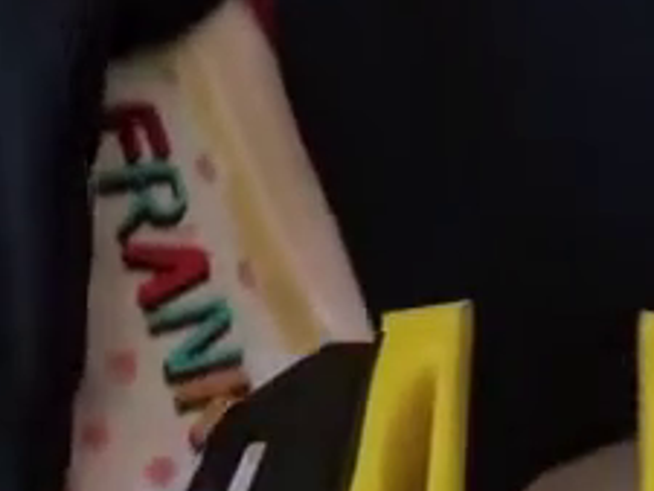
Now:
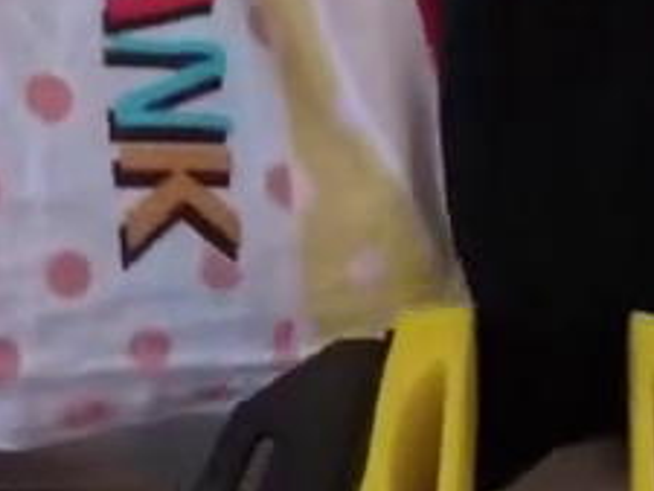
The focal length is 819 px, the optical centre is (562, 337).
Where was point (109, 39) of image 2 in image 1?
[150, 314]
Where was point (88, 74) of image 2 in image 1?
[143, 342]
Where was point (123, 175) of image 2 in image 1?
[183, 402]
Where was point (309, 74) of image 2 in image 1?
[288, 302]
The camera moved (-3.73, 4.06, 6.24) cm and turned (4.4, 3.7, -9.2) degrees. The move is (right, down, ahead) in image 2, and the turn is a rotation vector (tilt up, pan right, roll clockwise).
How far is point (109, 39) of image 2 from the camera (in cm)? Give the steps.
Match in image 1: (150, 314)
Lens distortion: too large to triangulate
Depth ≈ 11.8 cm
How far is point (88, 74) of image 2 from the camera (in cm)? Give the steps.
Match in image 1: (143, 342)
Lens distortion: too large to triangulate
Depth ≈ 11.7 cm
